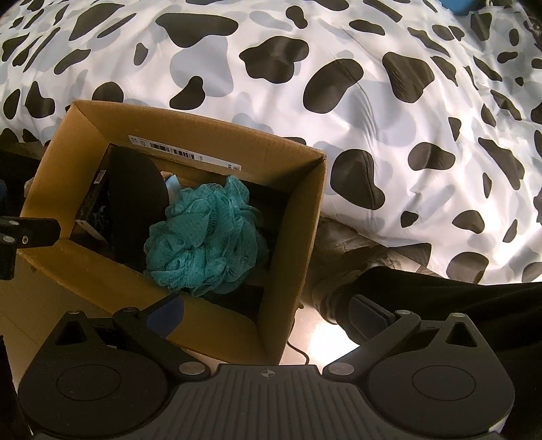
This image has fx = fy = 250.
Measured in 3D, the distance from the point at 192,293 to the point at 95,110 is 21 centimetres.
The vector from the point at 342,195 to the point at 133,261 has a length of 24 centimetres.
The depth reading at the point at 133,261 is 24 centimetres.
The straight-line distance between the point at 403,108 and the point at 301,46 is 13 centimetres.
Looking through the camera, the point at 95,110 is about 19 centimetres away.
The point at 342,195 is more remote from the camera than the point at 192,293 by 4 centimetres.
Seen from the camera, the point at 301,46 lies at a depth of 22 centimetres.
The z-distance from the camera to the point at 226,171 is 25 centimetres.
